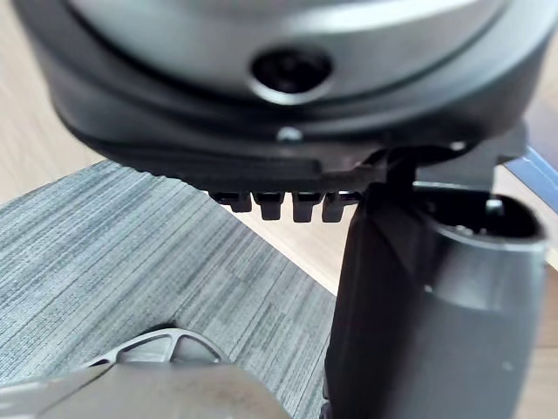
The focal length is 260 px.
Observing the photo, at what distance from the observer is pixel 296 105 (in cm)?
4.9

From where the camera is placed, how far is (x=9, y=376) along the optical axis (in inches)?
16.44

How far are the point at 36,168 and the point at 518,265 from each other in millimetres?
656

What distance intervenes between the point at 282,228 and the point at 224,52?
0.632 meters

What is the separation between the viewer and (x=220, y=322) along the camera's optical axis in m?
0.575

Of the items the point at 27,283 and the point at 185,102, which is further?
the point at 27,283

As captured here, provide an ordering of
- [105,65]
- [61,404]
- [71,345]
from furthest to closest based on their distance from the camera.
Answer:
[71,345], [61,404], [105,65]

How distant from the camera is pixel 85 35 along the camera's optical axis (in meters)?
0.041

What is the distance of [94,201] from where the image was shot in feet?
1.897

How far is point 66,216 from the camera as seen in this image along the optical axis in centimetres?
54.6

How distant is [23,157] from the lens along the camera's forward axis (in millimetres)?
425

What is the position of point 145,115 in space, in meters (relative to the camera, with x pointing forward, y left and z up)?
(0.051, 0.028, 0.021)

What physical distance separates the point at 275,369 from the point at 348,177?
60.5cm

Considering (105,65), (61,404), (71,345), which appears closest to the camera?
(105,65)

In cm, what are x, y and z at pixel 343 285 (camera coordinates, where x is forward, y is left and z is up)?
(7.7, -1.6, -1.8)

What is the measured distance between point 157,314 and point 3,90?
42.8 centimetres

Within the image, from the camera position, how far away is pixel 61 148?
473 millimetres

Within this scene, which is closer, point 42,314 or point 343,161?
point 343,161

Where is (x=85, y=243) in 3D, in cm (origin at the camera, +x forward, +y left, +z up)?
(54.0, 42.3, -4.0)

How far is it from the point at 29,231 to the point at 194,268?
321 millimetres

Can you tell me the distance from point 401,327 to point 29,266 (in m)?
0.678

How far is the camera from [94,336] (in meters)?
0.486

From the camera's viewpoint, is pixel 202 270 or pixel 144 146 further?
pixel 202 270
